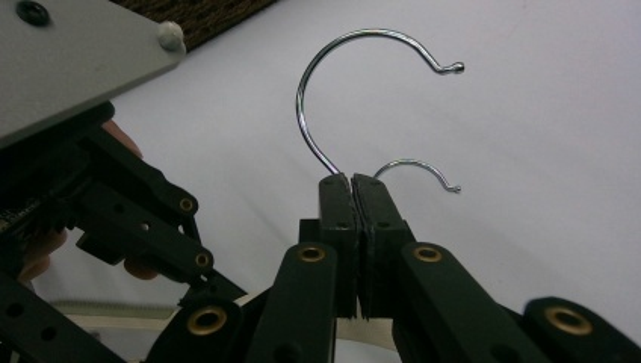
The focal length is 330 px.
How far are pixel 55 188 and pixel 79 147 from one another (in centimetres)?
1.6

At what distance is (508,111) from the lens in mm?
219

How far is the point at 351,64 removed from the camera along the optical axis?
0.841 ft

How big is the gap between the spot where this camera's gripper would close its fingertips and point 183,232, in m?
0.064

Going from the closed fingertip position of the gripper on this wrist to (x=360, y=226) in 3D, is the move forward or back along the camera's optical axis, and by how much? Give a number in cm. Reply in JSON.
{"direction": "back", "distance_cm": 2.9}

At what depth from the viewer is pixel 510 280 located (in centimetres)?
16.7

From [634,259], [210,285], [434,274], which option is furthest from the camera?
[634,259]

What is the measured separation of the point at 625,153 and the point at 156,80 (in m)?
0.333

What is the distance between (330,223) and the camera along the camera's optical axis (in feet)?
0.261

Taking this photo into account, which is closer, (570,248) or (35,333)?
(35,333)

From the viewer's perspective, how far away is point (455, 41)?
0.843 feet

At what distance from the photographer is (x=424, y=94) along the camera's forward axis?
0.767 feet

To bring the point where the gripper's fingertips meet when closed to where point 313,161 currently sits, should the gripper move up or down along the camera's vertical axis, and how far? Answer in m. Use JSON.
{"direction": "up", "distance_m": 0.020}

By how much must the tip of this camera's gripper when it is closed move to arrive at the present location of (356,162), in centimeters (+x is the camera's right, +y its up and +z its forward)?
(1.4, 1.9, 10.0)

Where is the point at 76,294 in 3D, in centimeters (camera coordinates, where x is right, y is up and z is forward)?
(-14.0, -6.5, 18.7)

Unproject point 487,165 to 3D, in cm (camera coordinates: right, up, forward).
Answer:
(10.3, 1.0, 20.1)

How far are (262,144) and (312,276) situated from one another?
174mm

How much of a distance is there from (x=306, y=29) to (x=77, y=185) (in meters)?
0.229

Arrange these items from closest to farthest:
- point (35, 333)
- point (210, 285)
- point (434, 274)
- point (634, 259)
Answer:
1. point (434, 274)
2. point (35, 333)
3. point (210, 285)
4. point (634, 259)

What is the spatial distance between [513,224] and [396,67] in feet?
0.456

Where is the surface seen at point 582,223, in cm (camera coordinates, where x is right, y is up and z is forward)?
(14.3, -2.3, 17.8)

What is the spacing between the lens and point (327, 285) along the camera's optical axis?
60 mm

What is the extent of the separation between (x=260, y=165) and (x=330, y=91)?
7.8 centimetres

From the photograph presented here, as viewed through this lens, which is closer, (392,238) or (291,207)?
(392,238)

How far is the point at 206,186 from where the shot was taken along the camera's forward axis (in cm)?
21.5

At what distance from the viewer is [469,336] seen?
0.158 ft
